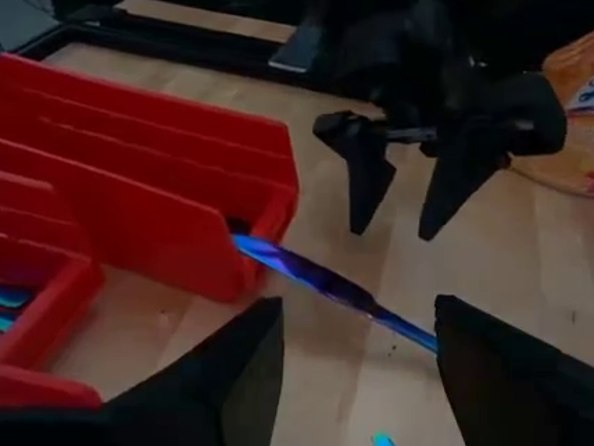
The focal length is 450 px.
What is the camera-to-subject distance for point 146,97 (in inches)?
14.06

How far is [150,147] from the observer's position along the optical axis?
1.248ft

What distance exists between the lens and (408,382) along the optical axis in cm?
29.9

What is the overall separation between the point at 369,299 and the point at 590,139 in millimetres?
286

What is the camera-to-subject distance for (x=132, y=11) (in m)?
0.71

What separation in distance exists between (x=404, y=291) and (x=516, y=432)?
293 mm

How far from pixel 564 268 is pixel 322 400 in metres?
0.25

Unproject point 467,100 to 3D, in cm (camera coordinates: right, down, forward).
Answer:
(10.6, -7.6, 27.8)

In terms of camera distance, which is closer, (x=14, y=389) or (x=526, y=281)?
(x=14, y=389)

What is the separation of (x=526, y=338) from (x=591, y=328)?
32.7cm

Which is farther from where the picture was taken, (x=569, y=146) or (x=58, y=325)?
(x=569, y=146)

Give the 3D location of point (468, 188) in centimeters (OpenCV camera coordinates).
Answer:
(11.6, -2.3, 30.0)

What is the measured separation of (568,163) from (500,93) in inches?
9.24

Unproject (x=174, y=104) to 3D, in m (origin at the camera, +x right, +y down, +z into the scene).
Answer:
(-0.094, -0.090, 0.351)

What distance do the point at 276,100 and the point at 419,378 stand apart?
1.256 ft

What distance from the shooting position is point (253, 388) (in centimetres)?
7.5

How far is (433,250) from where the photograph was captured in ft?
1.28

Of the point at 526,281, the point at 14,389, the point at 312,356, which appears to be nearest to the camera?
the point at 14,389

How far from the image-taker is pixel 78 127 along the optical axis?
394 mm

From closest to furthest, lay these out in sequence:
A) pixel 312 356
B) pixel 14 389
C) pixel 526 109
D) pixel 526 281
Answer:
1. pixel 14 389
2. pixel 526 109
3. pixel 312 356
4. pixel 526 281

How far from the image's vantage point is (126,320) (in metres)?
0.32

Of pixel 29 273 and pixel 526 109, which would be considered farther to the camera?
pixel 29 273

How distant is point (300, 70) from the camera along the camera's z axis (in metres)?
0.58
